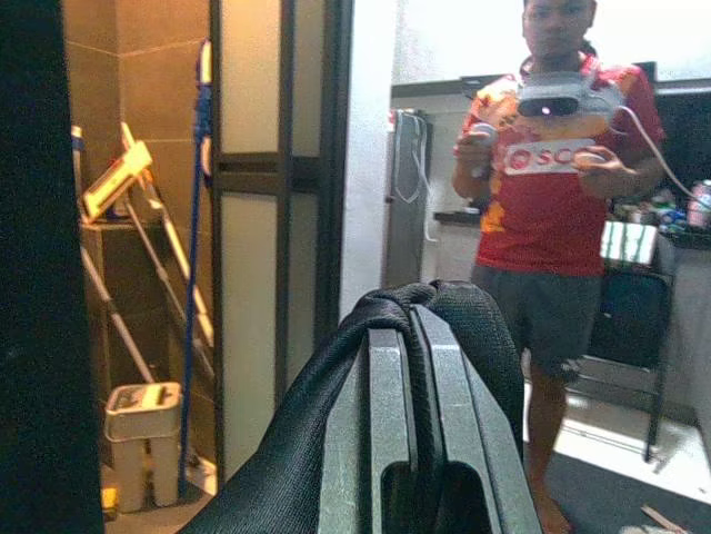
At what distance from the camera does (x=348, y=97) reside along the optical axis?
1030 millimetres

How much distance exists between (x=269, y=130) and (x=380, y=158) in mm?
332

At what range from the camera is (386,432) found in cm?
7.0

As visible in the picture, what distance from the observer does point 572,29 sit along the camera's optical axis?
1023 millimetres

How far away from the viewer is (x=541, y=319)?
111.1 cm

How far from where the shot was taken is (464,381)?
0.08 metres

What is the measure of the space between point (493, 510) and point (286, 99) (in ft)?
3.10

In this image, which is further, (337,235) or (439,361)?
(337,235)

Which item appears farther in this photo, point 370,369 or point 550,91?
point 550,91

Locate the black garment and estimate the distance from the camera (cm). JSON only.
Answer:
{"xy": [296, 452], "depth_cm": 7.5}

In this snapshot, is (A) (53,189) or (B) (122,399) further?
(B) (122,399)

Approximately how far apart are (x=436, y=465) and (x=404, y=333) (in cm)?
3.0

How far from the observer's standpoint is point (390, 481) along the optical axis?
0.07m

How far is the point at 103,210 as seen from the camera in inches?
50.51

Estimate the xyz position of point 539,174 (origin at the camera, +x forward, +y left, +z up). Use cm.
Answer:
(108.4, -44.2, 21.4)

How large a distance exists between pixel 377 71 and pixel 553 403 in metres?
0.98

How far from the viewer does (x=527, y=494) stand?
0.07m

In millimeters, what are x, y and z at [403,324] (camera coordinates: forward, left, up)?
(95, -10, -13)
